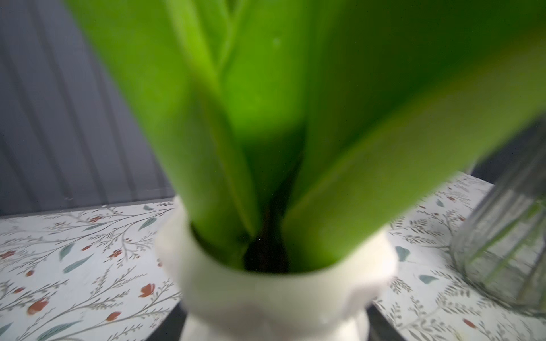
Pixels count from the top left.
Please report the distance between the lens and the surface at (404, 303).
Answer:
208 mm
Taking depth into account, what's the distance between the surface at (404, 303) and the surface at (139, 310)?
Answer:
282 mm
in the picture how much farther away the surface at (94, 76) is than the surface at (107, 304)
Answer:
111 mm
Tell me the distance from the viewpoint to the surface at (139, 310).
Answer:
197 mm
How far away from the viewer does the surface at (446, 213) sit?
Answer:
354 mm
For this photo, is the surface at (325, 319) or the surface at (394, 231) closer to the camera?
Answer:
the surface at (325, 319)
